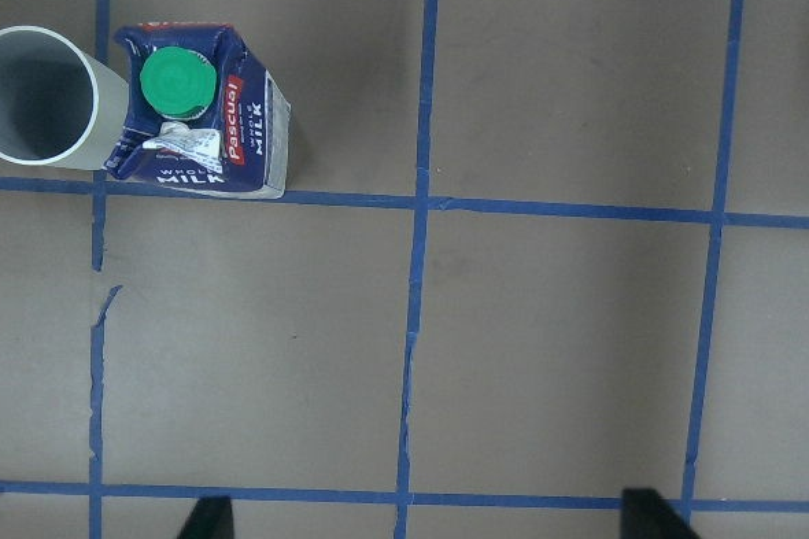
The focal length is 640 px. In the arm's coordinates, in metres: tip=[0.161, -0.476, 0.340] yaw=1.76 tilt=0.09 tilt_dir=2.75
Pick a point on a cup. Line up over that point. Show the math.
Cup: pixel (30, 98)
Where the gripper would land: (371, 331)
Error right in the image ≈ -0.243 m
Error up in the image ≈ 0.178 m
Image right, in the arm's axes = (cos(yaw), sin(yaw)) = (cos(1.76), sin(1.76)) = (-0.188, 0.982)
Image up, in the arm's axes = (-sin(yaw), cos(yaw)) = (-0.982, -0.188)
Move = error right · image right + error up · image up = -0.243 · (-0.188, 0.982) + 0.178 · (-0.982, -0.188) = (-0.129, -0.272) m
New position = tip + move = (0.161, -0.476) + (-0.129, -0.272) = (0.032, -0.748) m
Distance to move = √((-0.129)² + (-0.272)²) = 0.301 m
Lined up before moving (within 0.02 m)? 0.301 ≥ 0.02, so no
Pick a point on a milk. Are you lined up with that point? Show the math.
Milk: pixel (203, 113)
Where the gripper would land: (371, 331)
Error right in the image ≈ -0.085 m
Error up in the image ≈ 0.130 m
Image right, in the arm's axes = (cos(yaw), sin(yaw)) = (cos(1.76), sin(1.76)) = (-0.188, 0.982)
Image up, in the arm's axes = (-sin(yaw), cos(yaw)) = (-0.982, -0.188)
Move = error right · image right + error up · image up = -0.085 · (-0.188, 0.982) + 0.130 · (-0.982, -0.188) = (-0.112, -0.108) m
New position = tip + move = (0.161, -0.476) + (-0.112, -0.108) = (0.049, -0.584) m
Distance to move = √((-0.112)² + (-0.108)²) = 0.156 m
Lined up (within 0.02 m)? 0.156 ≥ 0.02, so no
